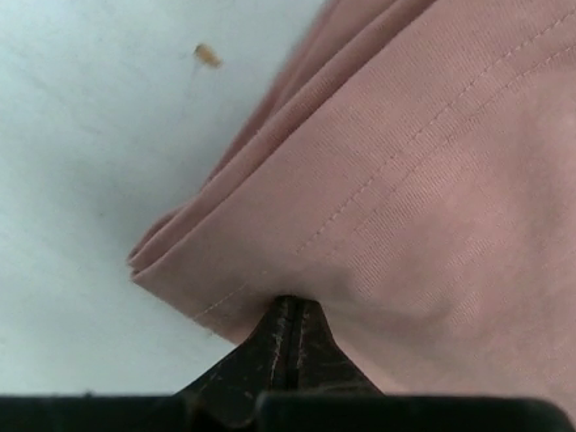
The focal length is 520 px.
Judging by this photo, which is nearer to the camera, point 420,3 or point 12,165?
point 420,3

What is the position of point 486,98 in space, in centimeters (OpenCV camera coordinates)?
(4.8, -2.8, 12.3)

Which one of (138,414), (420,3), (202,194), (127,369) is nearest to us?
(138,414)

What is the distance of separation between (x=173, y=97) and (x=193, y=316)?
2.47 inches

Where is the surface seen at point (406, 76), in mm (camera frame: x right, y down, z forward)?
(28, -33, 123)

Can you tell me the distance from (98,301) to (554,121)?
138 mm

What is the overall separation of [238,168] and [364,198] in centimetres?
3.3

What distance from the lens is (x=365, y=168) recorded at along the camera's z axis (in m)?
0.13

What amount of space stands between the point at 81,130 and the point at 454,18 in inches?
3.86

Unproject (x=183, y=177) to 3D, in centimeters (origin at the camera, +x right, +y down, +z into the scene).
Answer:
(-2.8, -1.0, 14.1)

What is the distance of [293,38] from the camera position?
4.91 inches

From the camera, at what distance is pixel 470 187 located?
0.13m

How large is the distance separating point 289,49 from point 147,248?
66 mm

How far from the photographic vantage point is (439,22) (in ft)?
0.39

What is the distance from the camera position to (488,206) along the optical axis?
0.13 meters

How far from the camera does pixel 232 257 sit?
0.14 m

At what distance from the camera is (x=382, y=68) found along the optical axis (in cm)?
12.3

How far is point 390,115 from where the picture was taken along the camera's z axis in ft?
0.41

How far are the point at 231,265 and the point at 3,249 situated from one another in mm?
72

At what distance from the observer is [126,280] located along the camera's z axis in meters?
0.16

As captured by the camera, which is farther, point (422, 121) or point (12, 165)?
point (12, 165)

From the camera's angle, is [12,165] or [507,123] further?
[12,165]

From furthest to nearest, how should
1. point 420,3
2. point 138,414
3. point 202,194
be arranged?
point 202,194 → point 420,3 → point 138,414
